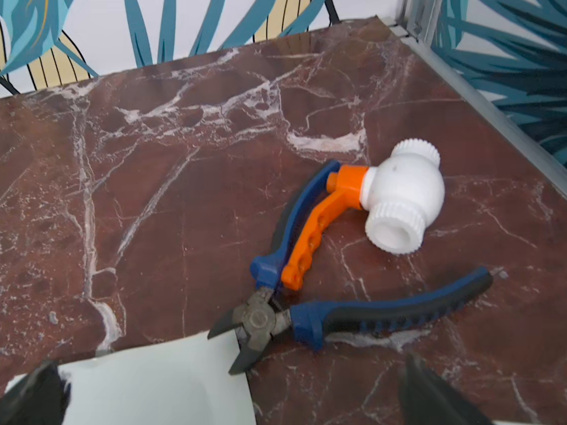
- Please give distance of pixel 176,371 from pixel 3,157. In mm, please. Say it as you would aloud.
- Two hundred eighty-two millimetres.
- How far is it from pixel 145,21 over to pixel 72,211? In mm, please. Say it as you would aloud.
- Two hundred fifty-five millimetres.
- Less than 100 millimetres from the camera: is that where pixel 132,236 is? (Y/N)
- N.
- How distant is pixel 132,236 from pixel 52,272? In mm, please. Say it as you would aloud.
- Sixty millimetres.
